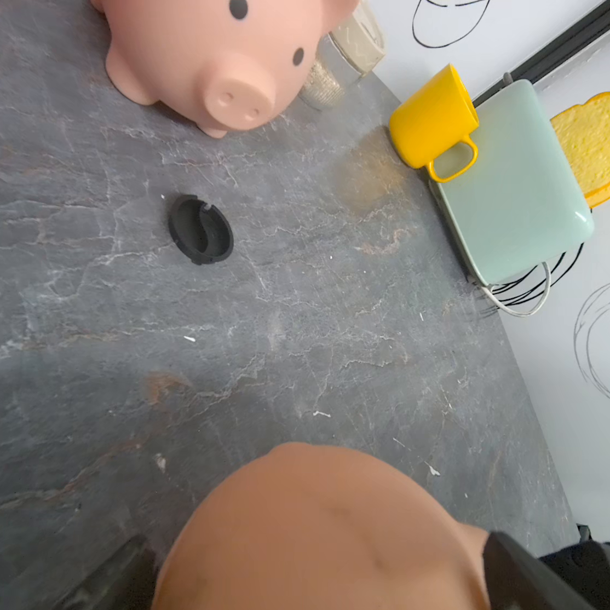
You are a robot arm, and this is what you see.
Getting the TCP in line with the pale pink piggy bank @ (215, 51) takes 4cm to the left and 12cm up.
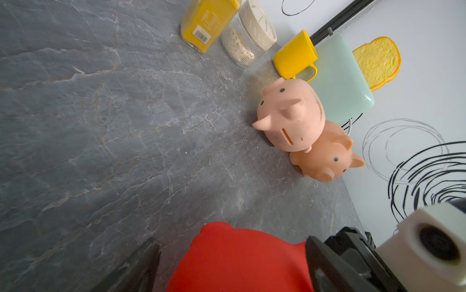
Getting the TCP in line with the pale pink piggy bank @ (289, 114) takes 8cm to the right and 2cm up.
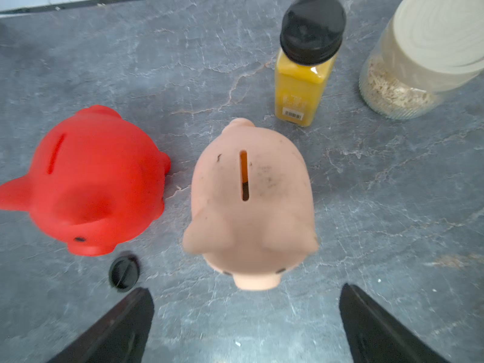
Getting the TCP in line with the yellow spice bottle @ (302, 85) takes 4cm to the right and 8cm up.
